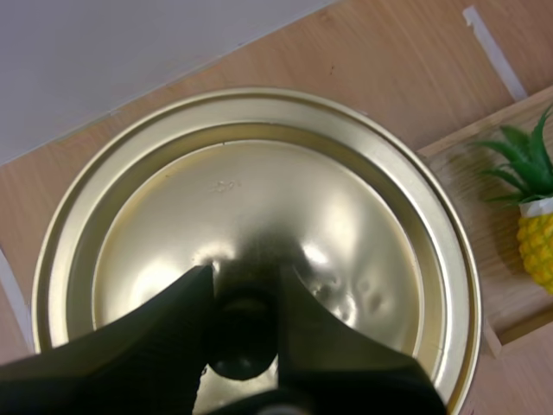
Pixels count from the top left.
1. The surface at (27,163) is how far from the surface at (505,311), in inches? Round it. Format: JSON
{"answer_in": 16}
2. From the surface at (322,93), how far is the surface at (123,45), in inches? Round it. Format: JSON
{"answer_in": 6}
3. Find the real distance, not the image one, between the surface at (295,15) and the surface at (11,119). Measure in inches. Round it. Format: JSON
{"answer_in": 9}
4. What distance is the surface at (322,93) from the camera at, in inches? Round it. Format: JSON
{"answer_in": 11}
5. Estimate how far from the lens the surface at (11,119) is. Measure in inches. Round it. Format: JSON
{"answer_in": 10}
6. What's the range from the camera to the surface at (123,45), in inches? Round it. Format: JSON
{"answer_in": 9}
